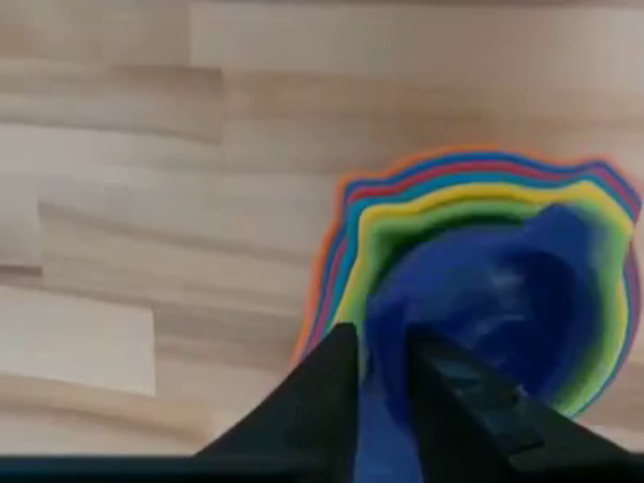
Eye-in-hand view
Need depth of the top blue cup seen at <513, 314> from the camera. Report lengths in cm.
I'd estimate 11.5 cm.
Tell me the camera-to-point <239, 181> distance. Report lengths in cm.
Maybe 20.2 cm.
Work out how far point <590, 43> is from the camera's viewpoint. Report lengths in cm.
Close to 16.5 cm.
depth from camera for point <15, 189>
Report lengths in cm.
Somewhere near 22.5 cm.
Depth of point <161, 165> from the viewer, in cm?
20.8 cm or so.
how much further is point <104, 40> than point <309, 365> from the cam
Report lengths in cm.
Point <104, 40> is 11.9 cm farther back.
